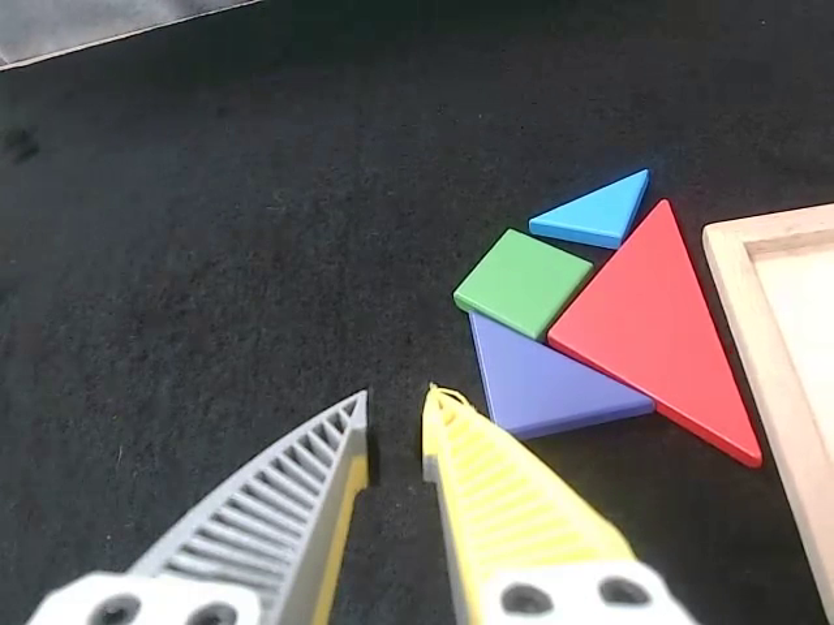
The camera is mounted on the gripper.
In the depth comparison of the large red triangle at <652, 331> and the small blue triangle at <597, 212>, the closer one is the large red triangle.
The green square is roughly 33 mm across.
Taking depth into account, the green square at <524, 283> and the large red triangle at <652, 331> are 43 mm apart.
